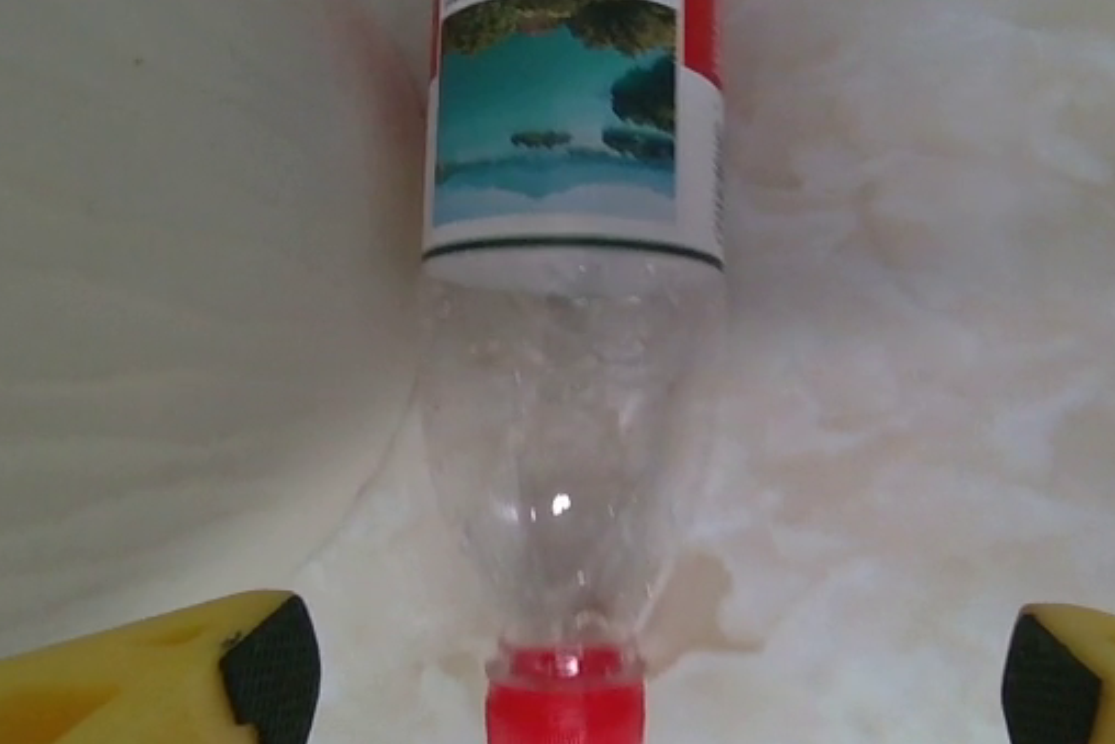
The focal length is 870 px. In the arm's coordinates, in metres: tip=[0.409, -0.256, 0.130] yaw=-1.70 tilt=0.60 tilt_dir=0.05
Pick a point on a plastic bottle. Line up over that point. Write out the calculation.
Plastic bottle: at (571, 231)
Going straight down, the gripper lands at: (716, 532)
Gap right in the image ≈ -0.022 m
Gap up in the image ≈ 0.059 m
Image right, in the arm's axes = (cos(yaw), sin(yaw)) = (cos(-1.70), sin(-1.70)) = (-0.129, -0.992)
Image up, in the arm's axes = (-sin(yaw), cos(yaw)) = (0.992, -0.129)
Move = gap right × image right + gap up × image up = -0.022 × (-0.129, -0.992) + 0.059 × (0.992, -0.129) = (0.061, 0.014) m
New position = tip + move = (0.409, -0.256) + (0.061, 0.014) = (0.470, -0.242) m
Length of the move = √(0.061² + 0.014²) = 0.063 m
Lined up before moving (within 0.02 m)? 0.063 ≥ 0.02, so no
